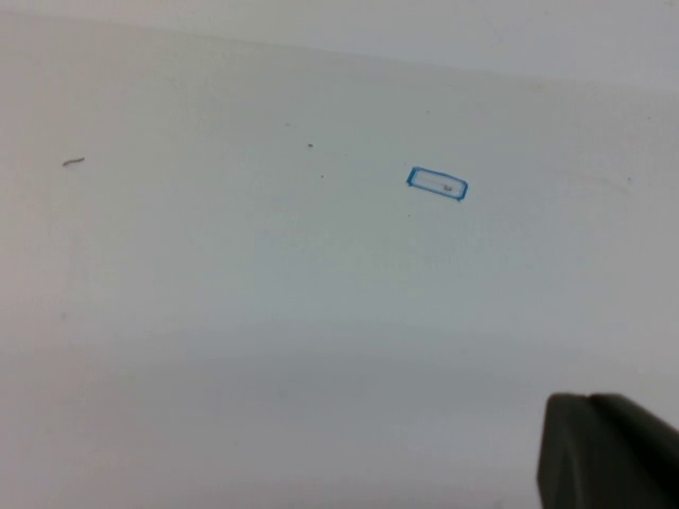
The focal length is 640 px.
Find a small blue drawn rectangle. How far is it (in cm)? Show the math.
Pixel: (436, 183)
Opposite edges: (410, 174), (466, 192)
Size in the image = sqrt((466 - 410)^2 + (192 - 174)^2) = 59 px
Actual size ≈ 3.9 cm
Distance from the camera = focal length * actual size / size in the image = 640 * 3.9 / 59 = 42.3 cm
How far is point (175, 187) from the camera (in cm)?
37.7
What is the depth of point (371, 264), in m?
0.35
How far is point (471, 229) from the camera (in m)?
0.39
